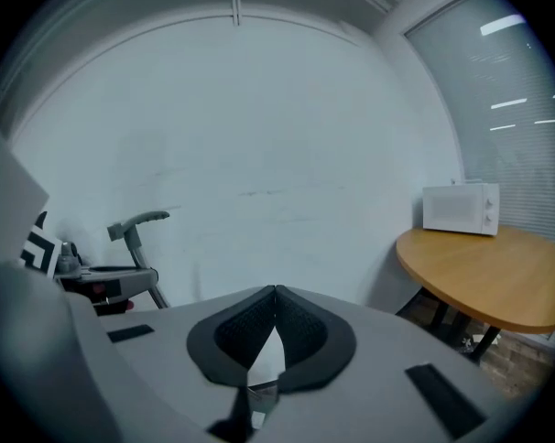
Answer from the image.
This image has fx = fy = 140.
Operator: Measure point (155, 238) to point (283, 206), straight line. (Unit: meters)
Robot: about 0.421 m
Operator: Of the two, point (324, 266) and point (155, 238), which is closest to the camera?
Robot: point (155, 238)
Operator: How far from the camera would you say point (390, 173) is (meters)?
Robot: about 0.578 m
Operator: What depth does the camera see point (375, 258) at (meters)?
Robot: about 0.590 m
Operator: What's the distance from my viewpoint to point (256, 269) (meters)?
Robot: about 0.438 m
Operator: How far from the camera would you say point (283, 206) is (meters)?
Robot: about 0.443 m
Operator: Let me know the depth of point (323, 276). (Unit: meters)
Robot: about 0.512 m
